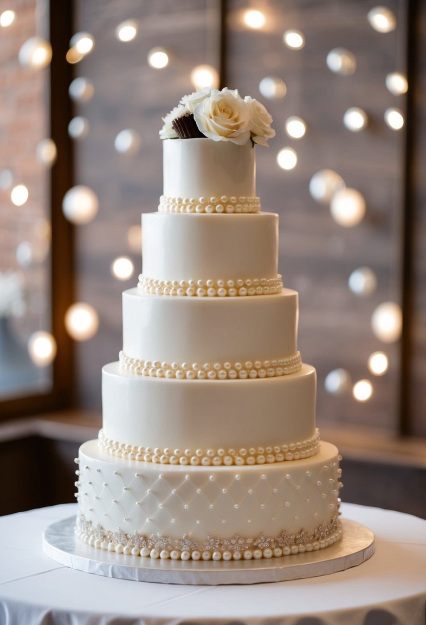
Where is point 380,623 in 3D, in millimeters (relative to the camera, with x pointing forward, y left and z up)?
(1920, -365, -679)

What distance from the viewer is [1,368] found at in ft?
14.5

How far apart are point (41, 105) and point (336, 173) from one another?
1641mm

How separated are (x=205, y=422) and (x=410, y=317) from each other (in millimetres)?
1776

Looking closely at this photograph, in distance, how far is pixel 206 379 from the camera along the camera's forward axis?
2228 millimetres

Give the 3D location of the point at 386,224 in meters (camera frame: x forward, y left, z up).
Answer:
(3.75, -0.74, 0.38)

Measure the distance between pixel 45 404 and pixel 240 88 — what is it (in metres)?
1.91

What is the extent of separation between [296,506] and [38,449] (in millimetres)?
2433

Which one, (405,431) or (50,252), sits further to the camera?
(50,252)

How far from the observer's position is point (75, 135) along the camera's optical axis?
4.60 m

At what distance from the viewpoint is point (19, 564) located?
2.18 m

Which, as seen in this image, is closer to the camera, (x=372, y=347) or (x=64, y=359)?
(x=372, y=347)

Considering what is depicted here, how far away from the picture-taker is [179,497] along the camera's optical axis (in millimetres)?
2131

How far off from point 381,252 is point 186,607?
2228 millimetres

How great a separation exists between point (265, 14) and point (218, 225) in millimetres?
2067

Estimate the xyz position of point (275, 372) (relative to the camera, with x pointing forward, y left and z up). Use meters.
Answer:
(2.29, -0.16, -0.16)

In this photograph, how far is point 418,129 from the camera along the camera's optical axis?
366 cm

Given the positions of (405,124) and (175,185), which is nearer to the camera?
(175,185)

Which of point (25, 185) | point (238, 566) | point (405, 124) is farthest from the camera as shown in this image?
point (25, 185)

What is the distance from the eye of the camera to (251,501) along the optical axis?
7.02ft

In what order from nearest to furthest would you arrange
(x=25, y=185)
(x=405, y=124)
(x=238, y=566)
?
(x=238, y=566), (x=405, y=124), (x=25, y=185)

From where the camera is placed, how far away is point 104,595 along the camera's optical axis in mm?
1940

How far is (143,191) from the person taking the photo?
14.5 ft
